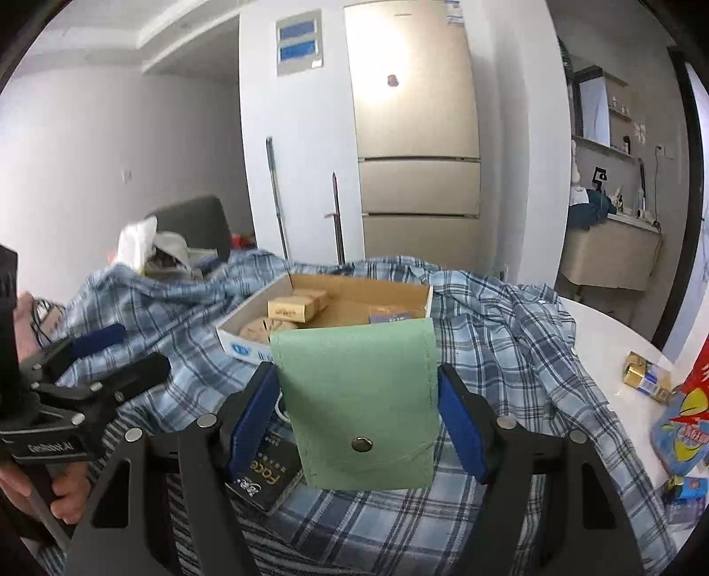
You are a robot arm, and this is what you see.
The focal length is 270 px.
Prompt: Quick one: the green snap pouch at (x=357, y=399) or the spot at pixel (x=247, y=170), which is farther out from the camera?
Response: the spot at pixel (x=247, y=170)

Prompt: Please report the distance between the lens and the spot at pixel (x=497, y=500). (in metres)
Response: 0.044 metres

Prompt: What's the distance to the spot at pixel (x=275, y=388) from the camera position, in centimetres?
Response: 11.5 centimetres

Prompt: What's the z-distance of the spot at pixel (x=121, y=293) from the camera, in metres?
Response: 0.355 metres

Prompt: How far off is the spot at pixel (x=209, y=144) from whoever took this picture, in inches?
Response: 101.9 inches

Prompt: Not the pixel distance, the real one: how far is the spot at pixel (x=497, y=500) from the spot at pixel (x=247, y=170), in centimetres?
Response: 208.4 centimetres

